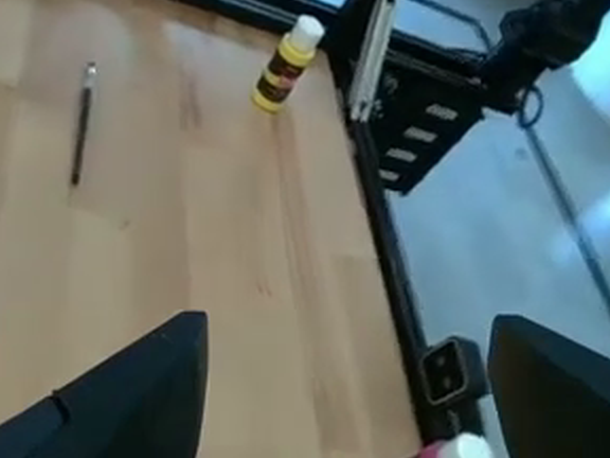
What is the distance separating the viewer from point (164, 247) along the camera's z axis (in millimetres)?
526

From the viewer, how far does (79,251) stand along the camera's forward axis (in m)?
0.485

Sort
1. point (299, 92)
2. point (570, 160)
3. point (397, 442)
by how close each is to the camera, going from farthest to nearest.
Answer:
point (570, 160)
point (299, 92)
point (397, 442)

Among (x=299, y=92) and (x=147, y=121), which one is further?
(x=299, y=92)

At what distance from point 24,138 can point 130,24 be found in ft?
0.653

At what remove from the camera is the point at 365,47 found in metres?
0.761

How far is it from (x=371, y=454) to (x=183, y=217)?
0.234m

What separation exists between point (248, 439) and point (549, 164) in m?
2.626

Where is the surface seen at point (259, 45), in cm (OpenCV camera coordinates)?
(-5.1, -20.3, 75.5)

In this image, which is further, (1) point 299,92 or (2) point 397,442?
(1) point 299,92

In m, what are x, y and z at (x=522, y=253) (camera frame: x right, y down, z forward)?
(0.730, 0.081, 2.337)

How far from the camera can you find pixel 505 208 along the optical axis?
2.460 m

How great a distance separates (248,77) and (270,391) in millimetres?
348

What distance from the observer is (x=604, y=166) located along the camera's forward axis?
10.187 feet

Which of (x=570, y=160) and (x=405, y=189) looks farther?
(x=570, y=160)

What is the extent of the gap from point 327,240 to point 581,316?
1.917m

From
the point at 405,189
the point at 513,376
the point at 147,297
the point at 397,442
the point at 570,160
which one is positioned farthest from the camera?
the point at 570,160

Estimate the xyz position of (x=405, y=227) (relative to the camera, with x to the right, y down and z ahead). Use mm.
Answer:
(303, -4, 2095)

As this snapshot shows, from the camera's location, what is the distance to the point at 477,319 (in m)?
2.014

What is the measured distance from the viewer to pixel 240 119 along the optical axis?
0.661 metres

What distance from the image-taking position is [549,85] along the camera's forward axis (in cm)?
333.3

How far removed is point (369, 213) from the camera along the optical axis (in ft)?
2.236

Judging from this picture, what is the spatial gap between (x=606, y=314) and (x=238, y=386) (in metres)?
2.186
